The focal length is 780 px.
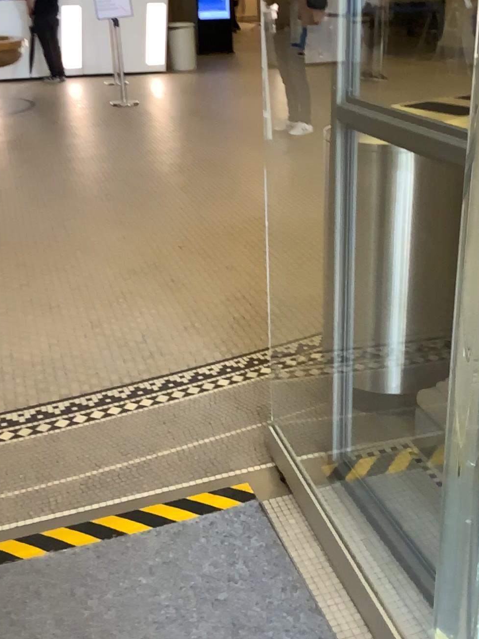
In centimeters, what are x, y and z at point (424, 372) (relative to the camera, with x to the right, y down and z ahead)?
(64, 18, 270)

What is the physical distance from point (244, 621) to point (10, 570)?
0.67 m

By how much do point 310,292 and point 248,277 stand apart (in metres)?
0.38

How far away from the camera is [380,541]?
2184mm

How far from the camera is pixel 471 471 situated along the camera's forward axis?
122 centimetres

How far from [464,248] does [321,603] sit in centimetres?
120

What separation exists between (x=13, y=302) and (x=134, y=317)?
0.65m

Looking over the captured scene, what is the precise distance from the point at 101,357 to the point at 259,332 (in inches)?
27.4

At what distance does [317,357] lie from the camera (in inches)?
128

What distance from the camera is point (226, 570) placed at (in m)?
2.10

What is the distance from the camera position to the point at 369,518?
228 cm

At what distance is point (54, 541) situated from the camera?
7.39 ft

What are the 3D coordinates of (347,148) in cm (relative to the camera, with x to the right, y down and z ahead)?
(29, -47, 210)

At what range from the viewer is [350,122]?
1.97m

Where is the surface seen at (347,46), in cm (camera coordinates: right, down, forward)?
(28, -72, 200)

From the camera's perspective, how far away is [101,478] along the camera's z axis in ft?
8.26

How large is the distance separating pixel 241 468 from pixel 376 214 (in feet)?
3.03

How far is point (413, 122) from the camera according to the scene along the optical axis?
5.58 ft
